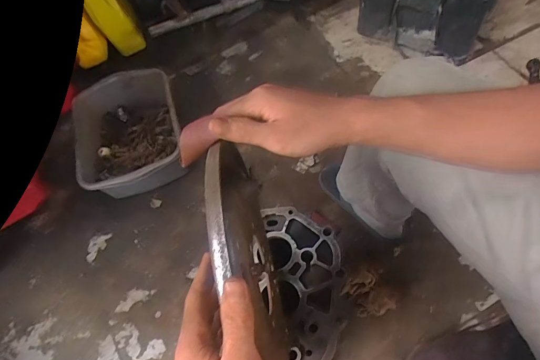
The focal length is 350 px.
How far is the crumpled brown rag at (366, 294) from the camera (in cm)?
73.5
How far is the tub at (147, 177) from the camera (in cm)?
93.1
